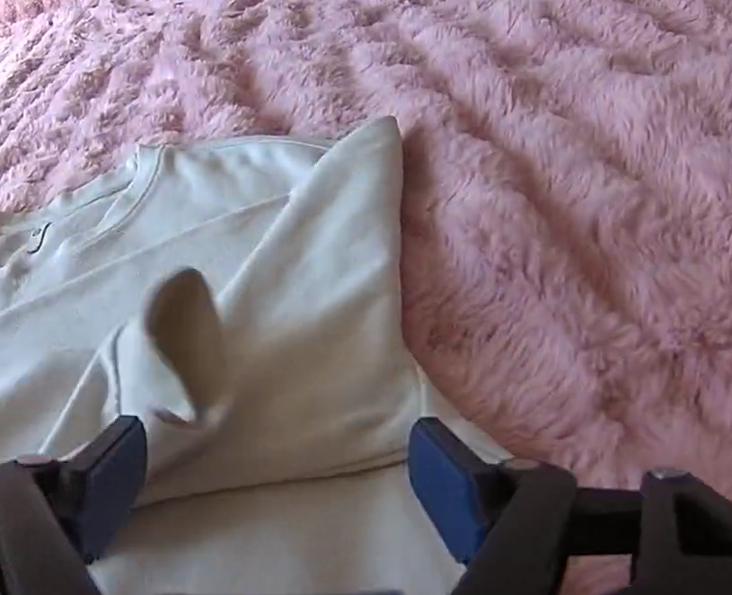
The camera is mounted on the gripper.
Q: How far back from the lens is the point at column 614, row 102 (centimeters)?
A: 35.1 centimeters
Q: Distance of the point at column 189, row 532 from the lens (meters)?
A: 0.214 meters
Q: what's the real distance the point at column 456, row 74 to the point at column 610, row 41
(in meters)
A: 0.116 meters
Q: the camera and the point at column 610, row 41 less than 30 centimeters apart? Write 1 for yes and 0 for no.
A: 0
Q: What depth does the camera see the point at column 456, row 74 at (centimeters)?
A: 43.3 centimeters
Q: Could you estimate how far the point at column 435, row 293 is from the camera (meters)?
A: 0.281 meters
